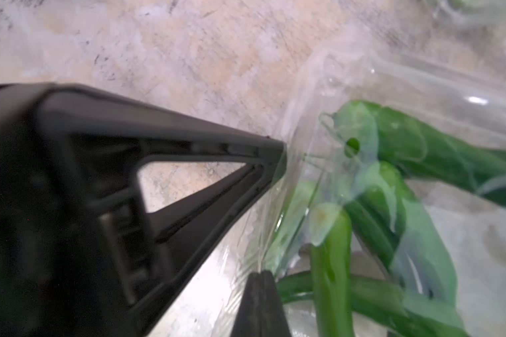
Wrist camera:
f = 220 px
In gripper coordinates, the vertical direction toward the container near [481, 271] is down.
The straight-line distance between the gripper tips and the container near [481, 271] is 15.6 centimetres.
